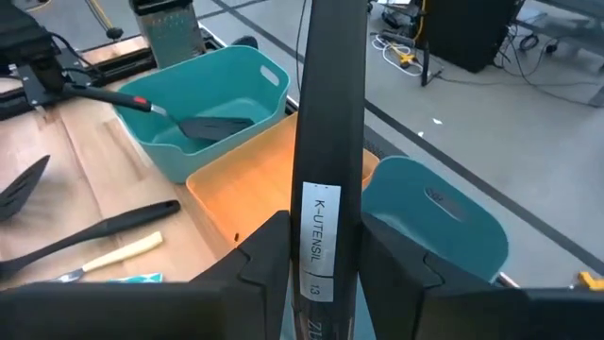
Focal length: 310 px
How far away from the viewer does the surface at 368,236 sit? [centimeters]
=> The surface at 368,236 sits about 8.9 centimeters away.
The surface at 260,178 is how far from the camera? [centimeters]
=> That's 54.4 centimeters.
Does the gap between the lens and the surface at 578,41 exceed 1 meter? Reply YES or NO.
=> YES.
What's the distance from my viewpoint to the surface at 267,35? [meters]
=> Estimated at 2.618 meters.
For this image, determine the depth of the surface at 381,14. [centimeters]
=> The depth is 279.0 centimeters.
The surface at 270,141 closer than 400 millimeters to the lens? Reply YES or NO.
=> NO.
